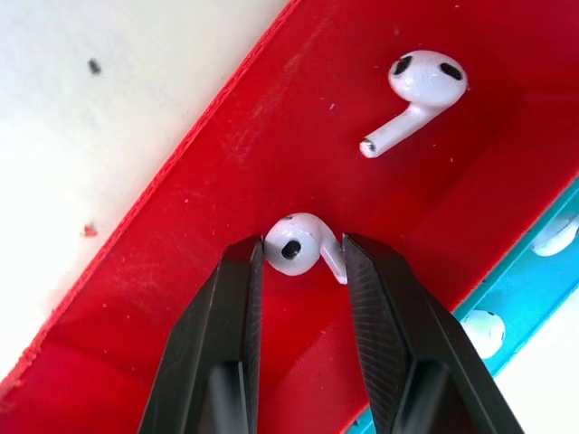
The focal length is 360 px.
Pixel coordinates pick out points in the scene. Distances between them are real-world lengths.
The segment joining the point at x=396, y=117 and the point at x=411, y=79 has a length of 1.2 cm.
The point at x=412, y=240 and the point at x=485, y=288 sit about 2.8 cm from each other.
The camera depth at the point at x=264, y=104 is 9.7 cm.
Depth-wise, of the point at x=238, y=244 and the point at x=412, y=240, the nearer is the point at x=238, y=244.
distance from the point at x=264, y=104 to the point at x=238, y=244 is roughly 3.9 cm
